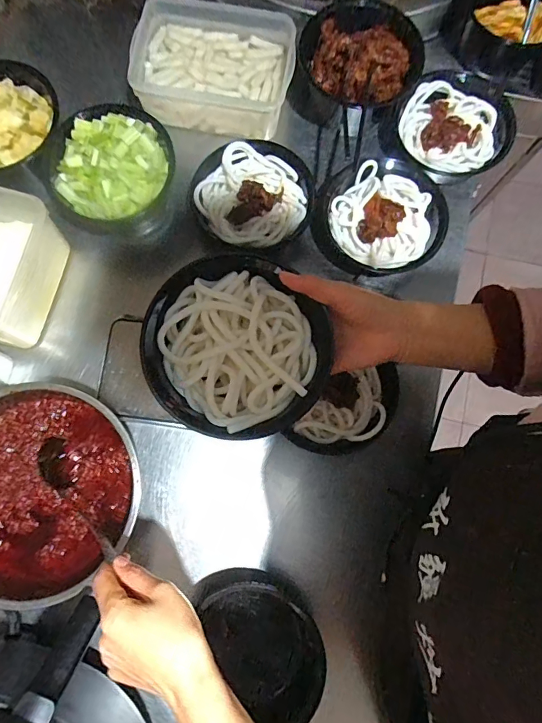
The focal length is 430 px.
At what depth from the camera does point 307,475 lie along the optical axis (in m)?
0.577

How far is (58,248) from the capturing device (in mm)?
572

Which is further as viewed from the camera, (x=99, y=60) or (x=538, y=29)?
(x=99, y=60)

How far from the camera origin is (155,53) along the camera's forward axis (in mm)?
636

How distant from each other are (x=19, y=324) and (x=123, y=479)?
0.800ft

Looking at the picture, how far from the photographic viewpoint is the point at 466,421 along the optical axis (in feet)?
4.768

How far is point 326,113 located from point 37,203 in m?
0.454

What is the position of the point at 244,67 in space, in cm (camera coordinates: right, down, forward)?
(-4.1, -44.3, 64.6)

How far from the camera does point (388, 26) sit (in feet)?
2.002

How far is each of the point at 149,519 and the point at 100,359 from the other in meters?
0.230

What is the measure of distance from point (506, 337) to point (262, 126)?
1.515 ft

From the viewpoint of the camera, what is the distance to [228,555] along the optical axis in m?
0.549

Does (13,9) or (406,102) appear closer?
(406,102)

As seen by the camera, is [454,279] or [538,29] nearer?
[454,279]

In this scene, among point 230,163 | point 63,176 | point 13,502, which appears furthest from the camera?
point 230,163

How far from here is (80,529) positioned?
1.626ft

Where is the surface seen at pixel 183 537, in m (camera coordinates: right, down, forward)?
(-0.115, 0.229, 0.549)

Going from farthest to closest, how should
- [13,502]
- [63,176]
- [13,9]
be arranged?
[13,9]
[63,176]
[13,502]

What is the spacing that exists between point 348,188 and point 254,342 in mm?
361

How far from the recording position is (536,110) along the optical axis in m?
0.759

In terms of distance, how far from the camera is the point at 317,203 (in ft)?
1.997

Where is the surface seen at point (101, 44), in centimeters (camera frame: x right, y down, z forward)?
(-32.1, -59.8, 79.8)

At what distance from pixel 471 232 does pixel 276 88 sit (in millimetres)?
1250
